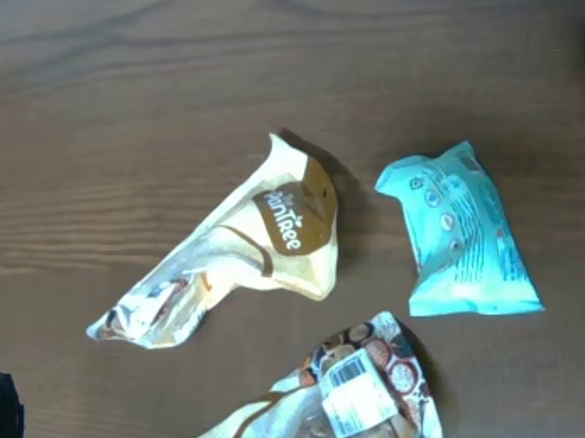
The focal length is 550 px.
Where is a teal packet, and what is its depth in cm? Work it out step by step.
Location: (462, 237)
Edge pixels: (433, 158), (477, 313)
Size in the image = √((477 − 433)² + (313 − 158)²) = 161 px
True size ≈ 10.3 cm
Distance = focal length × true size ÷ size in the image = 550 × 10.3 ÷ 161 = 35.2 cm
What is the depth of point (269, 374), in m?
0.40
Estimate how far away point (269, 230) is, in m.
0.39
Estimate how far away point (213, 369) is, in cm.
41.3
